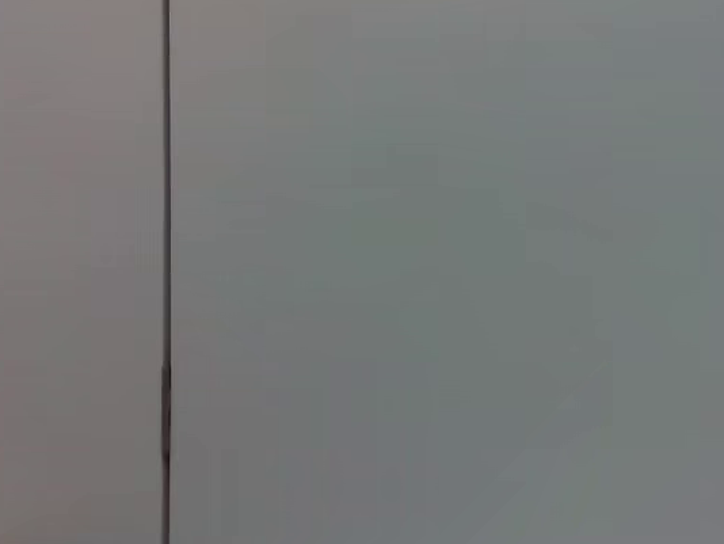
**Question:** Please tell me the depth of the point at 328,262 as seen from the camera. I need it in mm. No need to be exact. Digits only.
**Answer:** 432

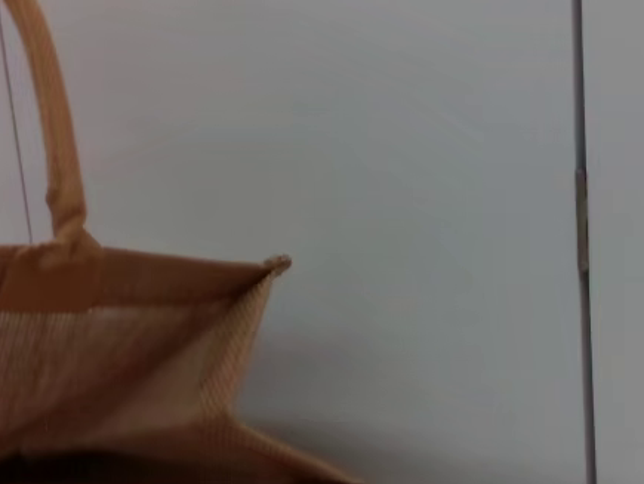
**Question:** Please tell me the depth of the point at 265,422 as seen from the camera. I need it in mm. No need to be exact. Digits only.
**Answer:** 537

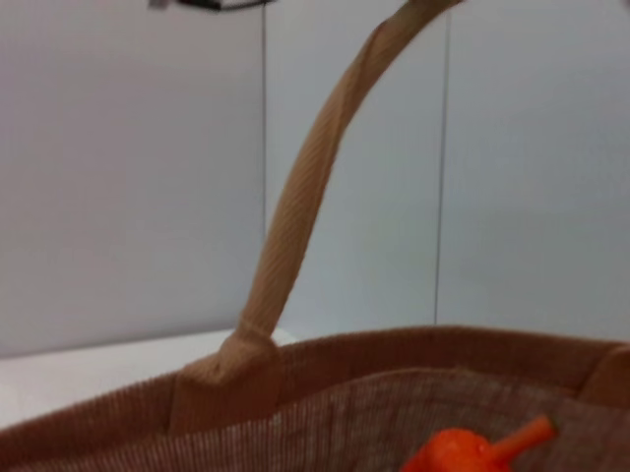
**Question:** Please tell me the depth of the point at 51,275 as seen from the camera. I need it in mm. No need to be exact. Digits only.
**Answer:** 799

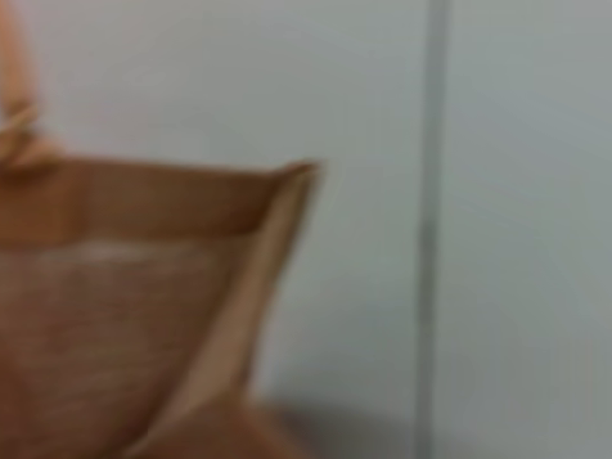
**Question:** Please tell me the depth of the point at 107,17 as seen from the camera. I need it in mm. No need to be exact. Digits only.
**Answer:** 472

